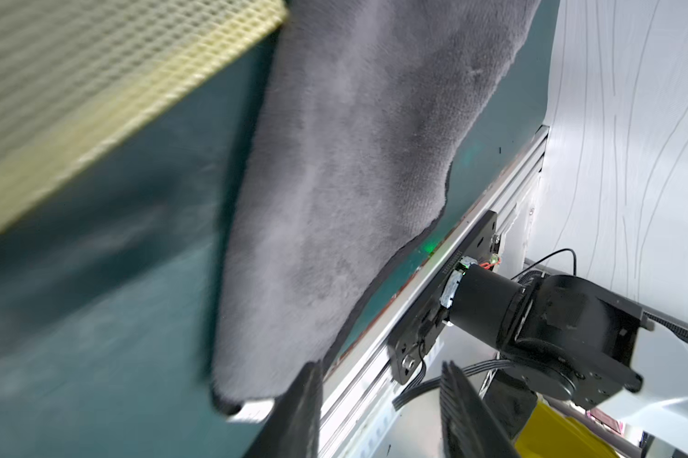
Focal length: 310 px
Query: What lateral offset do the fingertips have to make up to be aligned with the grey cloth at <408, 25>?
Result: right 10 millimeters
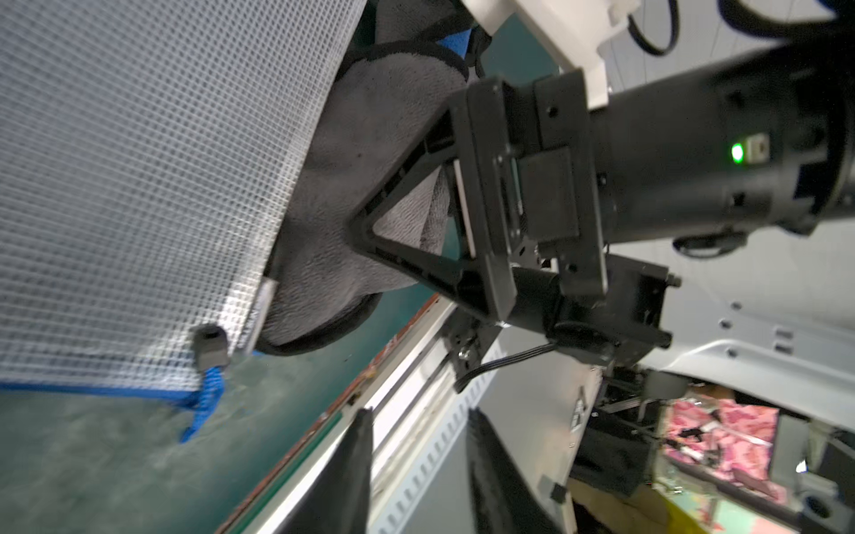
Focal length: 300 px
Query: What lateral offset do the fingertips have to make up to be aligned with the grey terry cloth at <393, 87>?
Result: left 19 millimeters
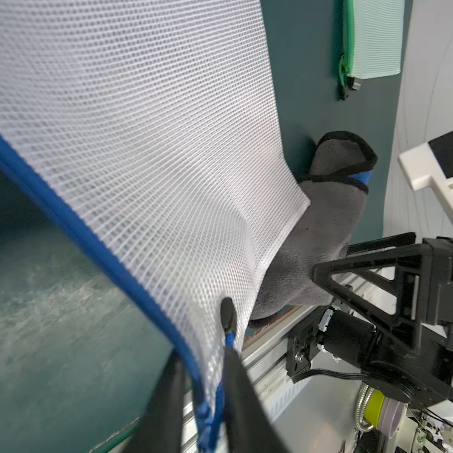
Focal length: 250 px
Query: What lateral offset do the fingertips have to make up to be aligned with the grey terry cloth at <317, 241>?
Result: right 101 millimeters
